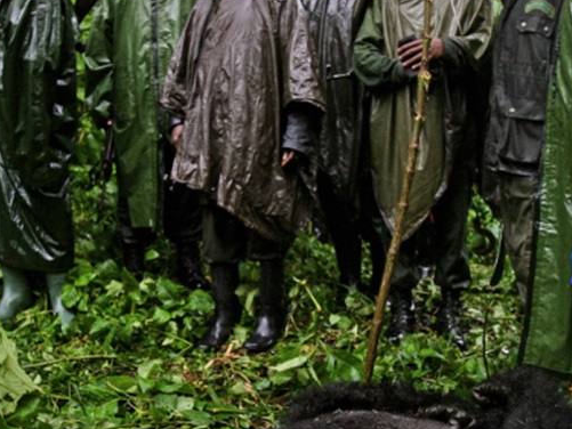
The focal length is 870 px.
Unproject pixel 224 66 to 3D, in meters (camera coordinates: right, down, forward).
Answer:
(-0.33, -0.79, 4.70)

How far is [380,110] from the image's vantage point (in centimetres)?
493

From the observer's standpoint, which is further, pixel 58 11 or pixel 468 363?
pixel 58 11

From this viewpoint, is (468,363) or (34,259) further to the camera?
(34,259)

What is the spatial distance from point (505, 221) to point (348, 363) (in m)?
1.17

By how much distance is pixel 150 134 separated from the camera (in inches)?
214

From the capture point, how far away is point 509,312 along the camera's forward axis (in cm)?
532

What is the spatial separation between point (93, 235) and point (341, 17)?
2.17m

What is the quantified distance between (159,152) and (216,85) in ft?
2.84

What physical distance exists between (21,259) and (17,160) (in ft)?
1.81

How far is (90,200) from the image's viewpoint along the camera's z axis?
666cm

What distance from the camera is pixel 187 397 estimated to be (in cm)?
359

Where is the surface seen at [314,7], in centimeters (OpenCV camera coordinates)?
(18, -135, 580)

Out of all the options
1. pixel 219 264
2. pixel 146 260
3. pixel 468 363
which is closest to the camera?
pixel 468 363

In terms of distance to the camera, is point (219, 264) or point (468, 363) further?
point (219, 264)

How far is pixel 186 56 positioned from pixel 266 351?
5.69ft

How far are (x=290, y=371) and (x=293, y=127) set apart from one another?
4.43 ft

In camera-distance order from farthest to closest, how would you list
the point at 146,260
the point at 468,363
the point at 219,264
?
the point at 146,260
the point at 219,264
the point at 468,363

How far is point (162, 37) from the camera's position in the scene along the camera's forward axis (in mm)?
5441

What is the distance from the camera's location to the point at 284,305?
4.81m

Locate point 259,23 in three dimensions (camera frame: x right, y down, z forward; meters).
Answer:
(-0.14, -1.01, 4.71)

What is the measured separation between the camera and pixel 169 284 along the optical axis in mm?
5147

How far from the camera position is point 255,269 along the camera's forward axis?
210 inches
